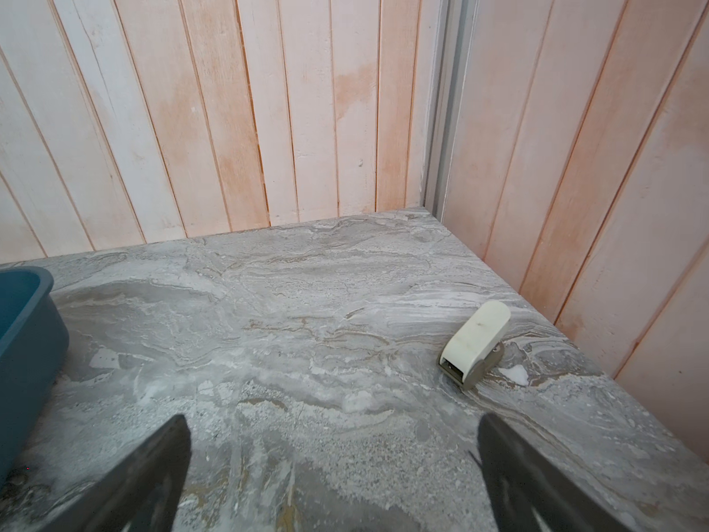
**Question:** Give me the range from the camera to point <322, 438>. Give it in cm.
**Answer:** 21.3 centimeters

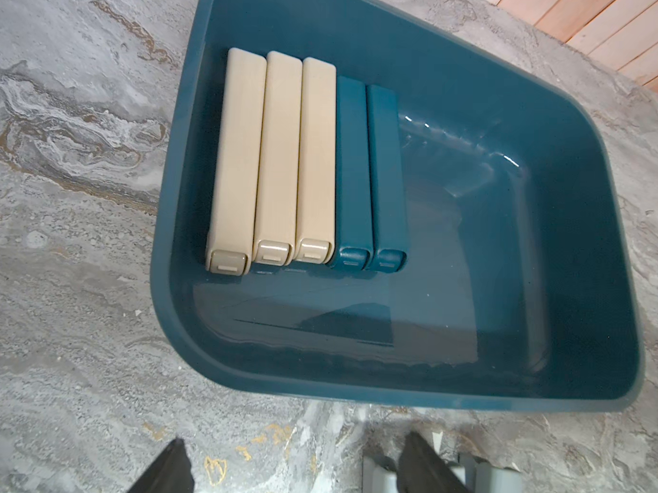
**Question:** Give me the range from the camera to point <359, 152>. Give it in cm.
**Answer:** 24.0 centimeters

